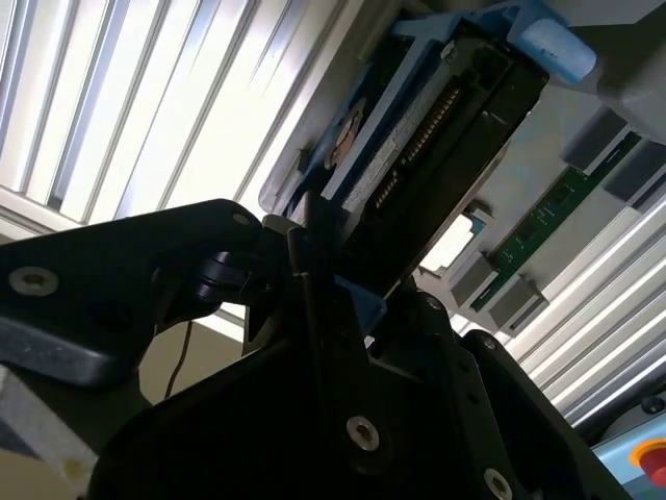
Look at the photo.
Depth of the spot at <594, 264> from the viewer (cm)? Approximately 29.1 cm
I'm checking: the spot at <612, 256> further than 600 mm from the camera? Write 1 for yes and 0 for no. 0
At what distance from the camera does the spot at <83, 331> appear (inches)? Approximately 2.5 in
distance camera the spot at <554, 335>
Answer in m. Approximately 0.323 m
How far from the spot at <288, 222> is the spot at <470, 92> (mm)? Approximately 62 mm
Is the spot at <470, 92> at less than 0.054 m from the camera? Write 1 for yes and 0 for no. 0
